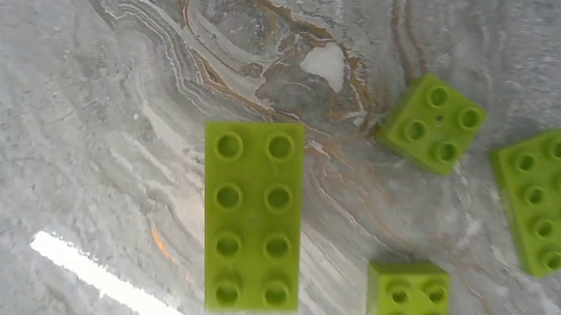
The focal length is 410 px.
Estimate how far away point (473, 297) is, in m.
0.20
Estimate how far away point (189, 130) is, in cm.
18.5
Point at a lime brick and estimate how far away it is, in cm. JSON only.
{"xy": [541, 193], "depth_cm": 17.8}
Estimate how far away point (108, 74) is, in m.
0.18
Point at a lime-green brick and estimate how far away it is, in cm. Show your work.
Position in the image: (254, 159)
Edges: (251, 309), (255, 123)
Size in the image = sqrt((255 - 251)**2 + (309 - 123)**2) = 186 px
True size ~ 6.1 cm
Depth = focal length * true size / size in the image = 410 * 6.1 / 186 = 13.4 cm
